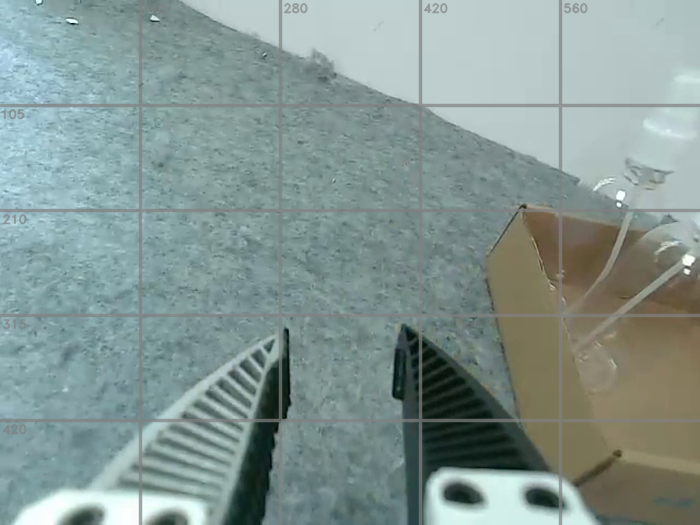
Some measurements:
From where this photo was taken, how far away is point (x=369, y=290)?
Around 34.9 cm
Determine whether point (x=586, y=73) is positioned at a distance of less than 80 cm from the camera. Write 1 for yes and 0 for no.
1
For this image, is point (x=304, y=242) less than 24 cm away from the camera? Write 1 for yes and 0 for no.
0
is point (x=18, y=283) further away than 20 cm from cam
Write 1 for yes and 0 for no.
1
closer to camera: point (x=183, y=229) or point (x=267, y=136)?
Point (x=183, y=229)
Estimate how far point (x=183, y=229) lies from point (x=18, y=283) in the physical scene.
Around 9.9 cm
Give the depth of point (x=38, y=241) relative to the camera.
Around 29.6 cm
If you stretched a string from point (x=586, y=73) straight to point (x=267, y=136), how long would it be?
Around 31.6 cm
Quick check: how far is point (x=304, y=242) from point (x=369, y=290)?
Around 5.9 cm
